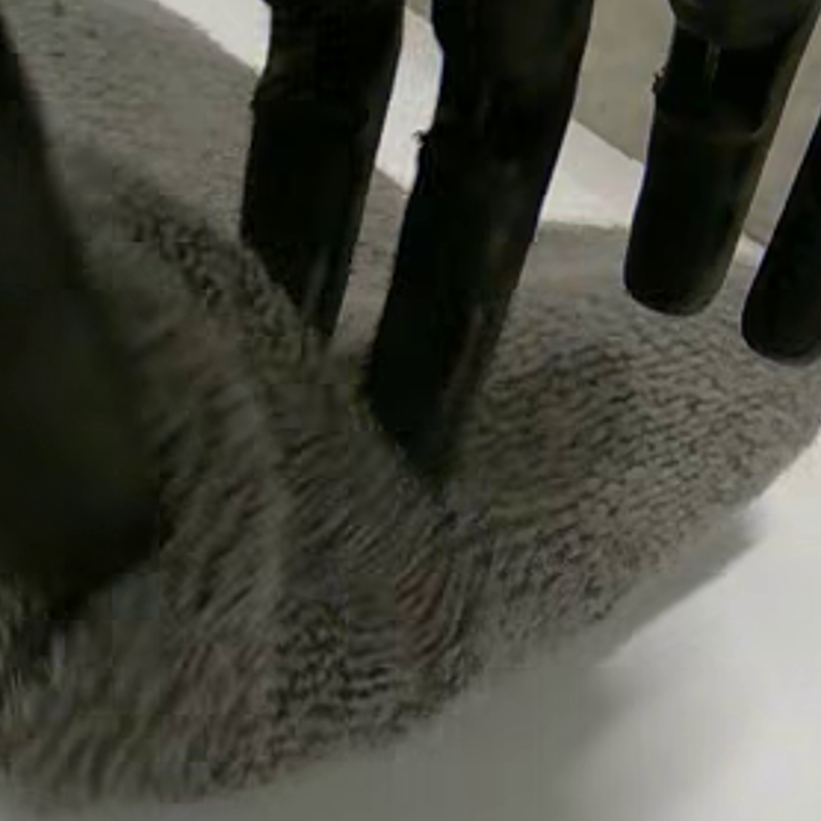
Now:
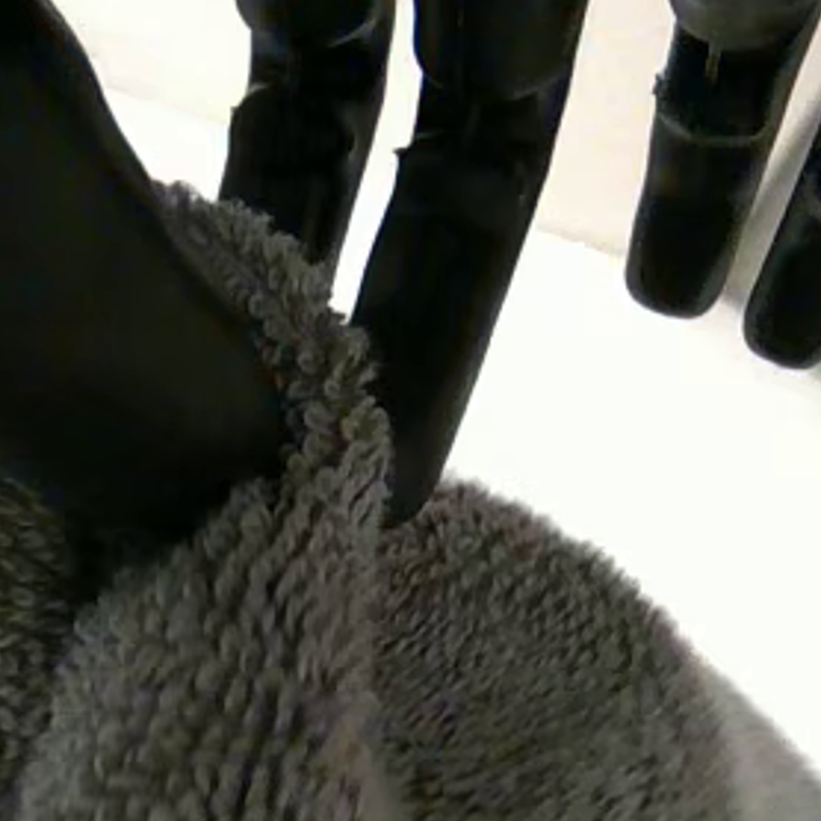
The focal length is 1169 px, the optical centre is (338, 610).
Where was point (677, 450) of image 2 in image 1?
out of view
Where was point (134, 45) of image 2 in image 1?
out of view
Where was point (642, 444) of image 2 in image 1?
out of view
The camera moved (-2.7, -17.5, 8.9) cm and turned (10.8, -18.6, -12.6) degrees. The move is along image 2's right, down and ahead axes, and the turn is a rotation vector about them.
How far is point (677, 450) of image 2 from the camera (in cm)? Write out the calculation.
In image 1: out of view, so can't triangulate
Depth ≈ 57.6 cm
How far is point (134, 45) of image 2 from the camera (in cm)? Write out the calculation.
In image 1: out of view, so can't triangulate
Depth ≈ 74.0 cm
